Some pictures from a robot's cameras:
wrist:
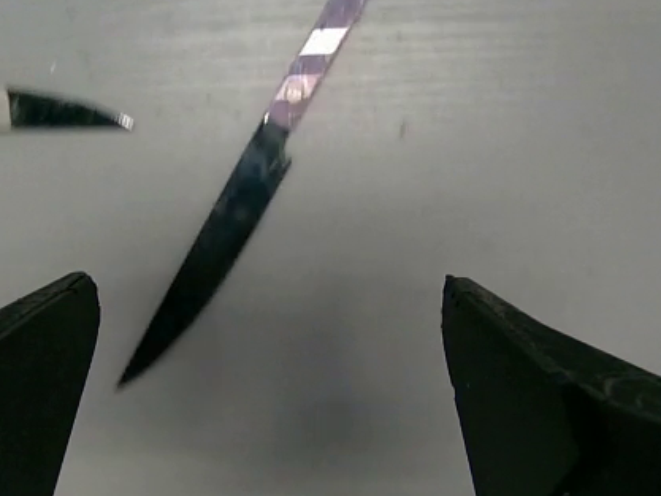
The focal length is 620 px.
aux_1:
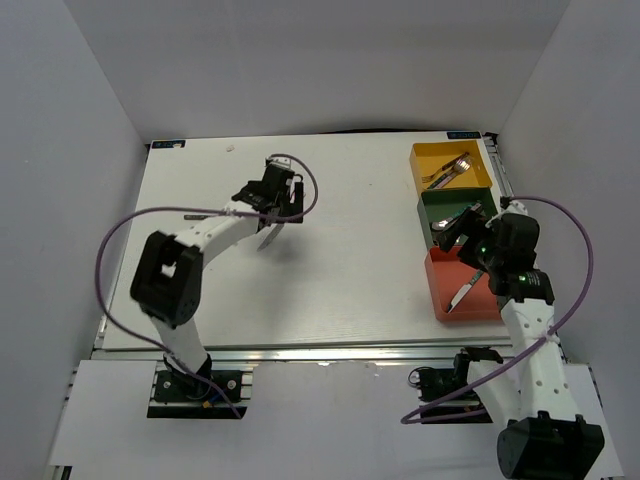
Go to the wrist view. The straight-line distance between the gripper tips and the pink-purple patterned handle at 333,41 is 11.4 cm.
